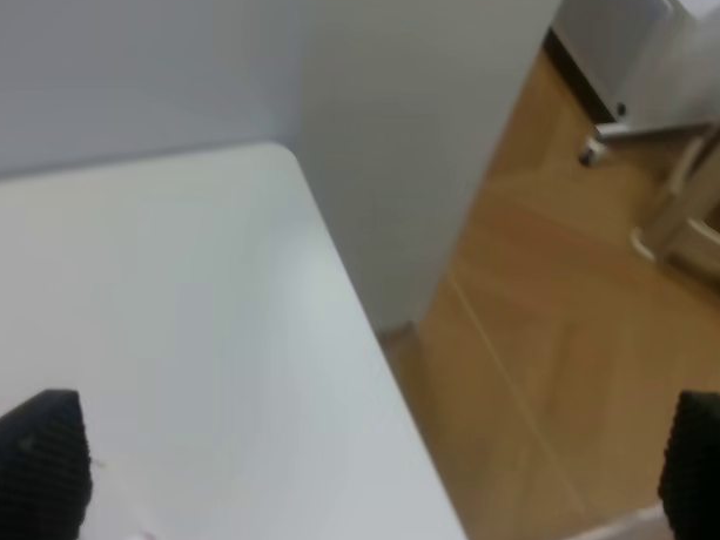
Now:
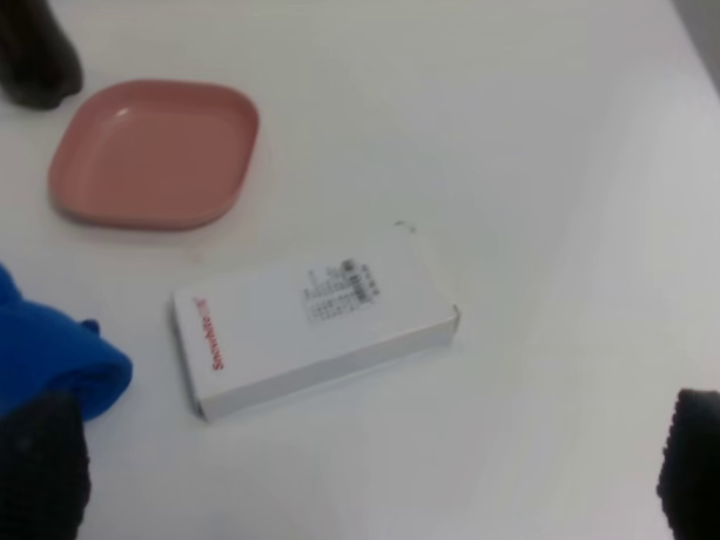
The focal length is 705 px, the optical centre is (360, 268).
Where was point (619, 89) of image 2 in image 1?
[270, 271]
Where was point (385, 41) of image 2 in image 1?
[60, 252]
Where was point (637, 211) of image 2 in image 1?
[292, 389]
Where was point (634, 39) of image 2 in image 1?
[278, 218]
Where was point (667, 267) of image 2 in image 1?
[317, 436]
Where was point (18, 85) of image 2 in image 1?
out of view
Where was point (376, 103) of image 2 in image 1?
[59, 323]
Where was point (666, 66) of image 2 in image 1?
[304, 242]
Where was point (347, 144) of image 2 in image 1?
[36, 374]
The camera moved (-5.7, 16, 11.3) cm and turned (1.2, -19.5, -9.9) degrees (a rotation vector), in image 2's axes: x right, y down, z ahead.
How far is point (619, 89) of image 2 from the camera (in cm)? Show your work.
In image 1: (270, 271)
Lens distortion: small
Corrected for the turn = (270, 271) rotated by (-1.2, 19.5, 9.9) degrees = (511, 291)
Parallax in y = 291 - 89 = 202 px
Pixels from centre = 291 - 268 = 23 px
Depth = (focal length * move down - pixels from centre * move ahead) / parallax = (705 * 16 - 23 * 11.3) / 202 = (11280 - 259.9) / 202 = 11020.1 / 202 = 54.6 cm
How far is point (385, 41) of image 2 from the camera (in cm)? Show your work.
In image 1: (60, 252)
Lens distortion: small
Corrected for the turn = (60, 252) rotated by (-1.2, 19.5, 9.9) degrees = (321, 240)
Parallax in y = 240 - 41 = 199 px
Pixels from centre = 240 - 268 = -28 px
Depth = (focal length * move down - pixels from centre * move ahead) / parallax = (705 * 16 - (-28) * 11.3) / 199 = (11280 - (-316.4)) / 199 = 11596.4 / 199 = 58.3 cm
